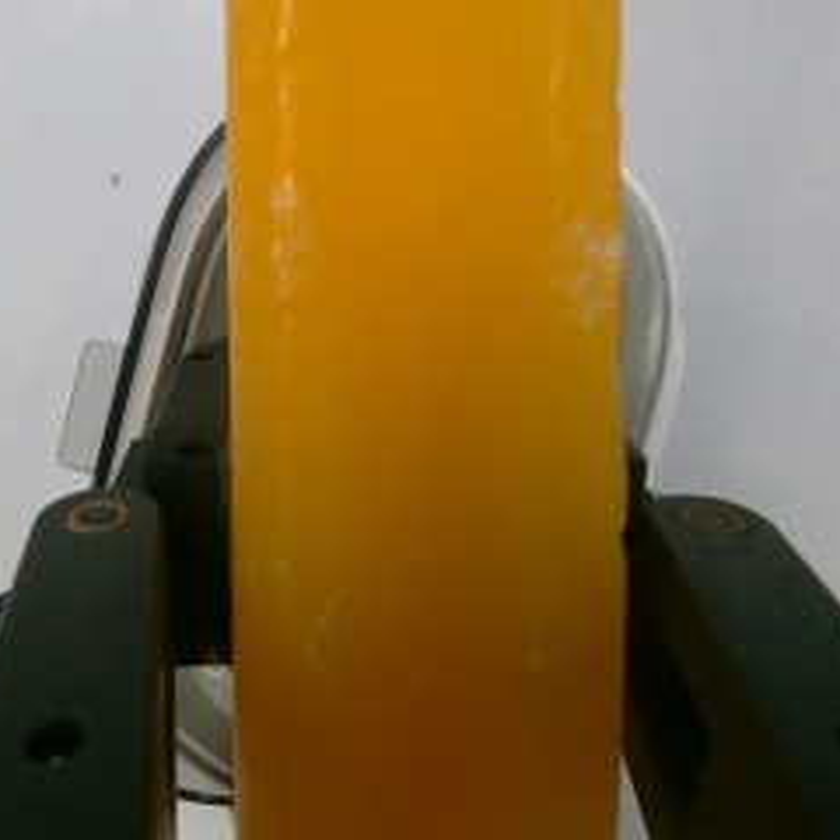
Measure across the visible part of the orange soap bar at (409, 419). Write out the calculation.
Actual size ~ 3.6 cm
Opposite edges: (231, 421), (620, 417)
Size in the image = sqrt((620 - 231)**2 + (421 - 417)**2) = 389 px
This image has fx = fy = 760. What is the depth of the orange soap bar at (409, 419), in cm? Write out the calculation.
Depth = focal length * actual size / size in the image = 760 * 3.6 / 389 = 7.0 cm
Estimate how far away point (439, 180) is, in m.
0.068
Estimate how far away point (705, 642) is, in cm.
6.3
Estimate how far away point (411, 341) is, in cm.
6.9
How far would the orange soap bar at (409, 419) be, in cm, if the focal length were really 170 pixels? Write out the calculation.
Depth = focal length * actual size / size in the image = 170 * 3.6 / 389 = 1.6 cm
